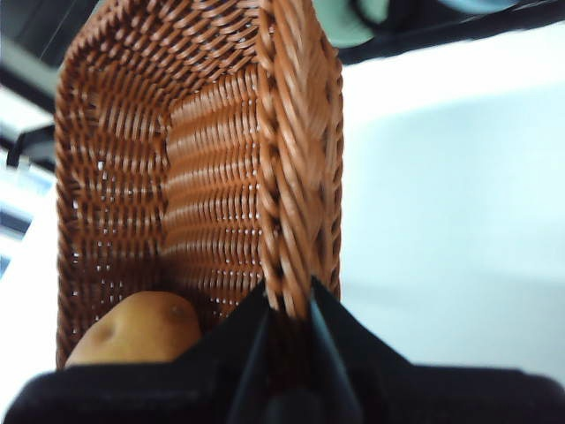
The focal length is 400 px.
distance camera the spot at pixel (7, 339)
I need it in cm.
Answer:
Depth: 69.9 centimetres.
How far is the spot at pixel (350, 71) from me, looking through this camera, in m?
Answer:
Close to 0.481 metres.
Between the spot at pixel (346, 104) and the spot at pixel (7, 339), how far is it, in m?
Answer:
That's roughly 0.703 metres.
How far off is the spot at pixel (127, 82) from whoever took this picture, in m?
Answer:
The camera is 0.248 metres from the spot at pixel (127, 82).
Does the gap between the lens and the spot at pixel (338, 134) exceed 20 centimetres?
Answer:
no
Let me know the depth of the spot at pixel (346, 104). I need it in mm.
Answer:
I'd estimate 457 millimetres.
